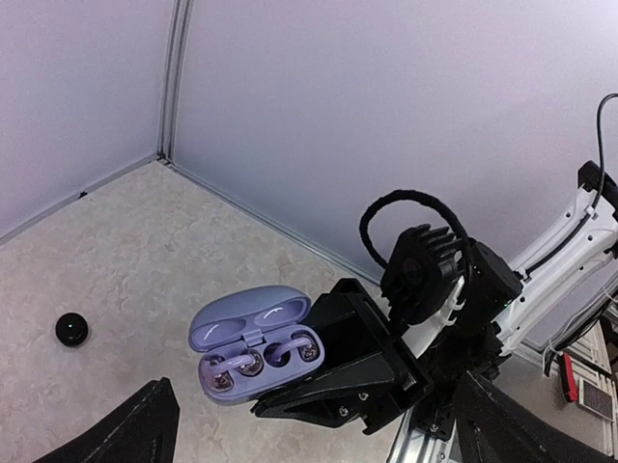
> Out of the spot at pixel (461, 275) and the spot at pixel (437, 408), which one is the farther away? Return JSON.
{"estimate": "spot at pixel (437, 408)"}
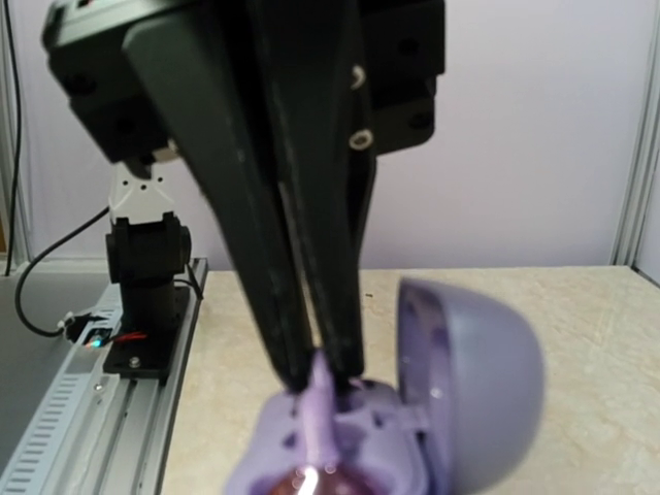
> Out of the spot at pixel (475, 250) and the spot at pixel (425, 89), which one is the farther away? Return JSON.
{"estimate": "spot at pixel (475, 250)"}
